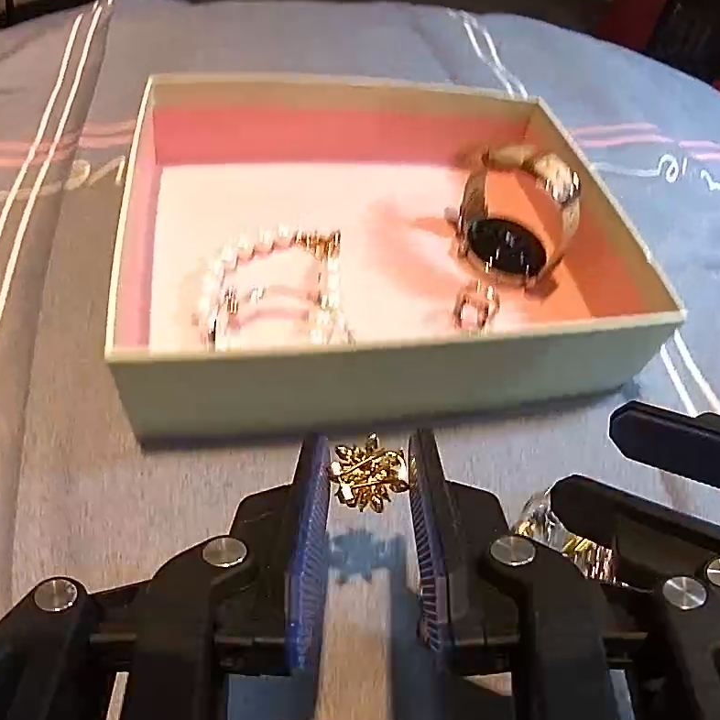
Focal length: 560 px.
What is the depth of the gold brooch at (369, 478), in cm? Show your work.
Actual span ~ 1.8 cm
Edges: (365, 511), (376, 436)
Span in pixels = sqrt((376 - 365)**2 + (511 - 436)**2) = 76 px
Depth = focal length * actual span / span in pixels = 560 * 1.8 / 76 = 13.3 cm
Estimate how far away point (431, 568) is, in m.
0.079
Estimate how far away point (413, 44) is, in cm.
39.9
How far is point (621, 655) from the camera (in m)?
0.063
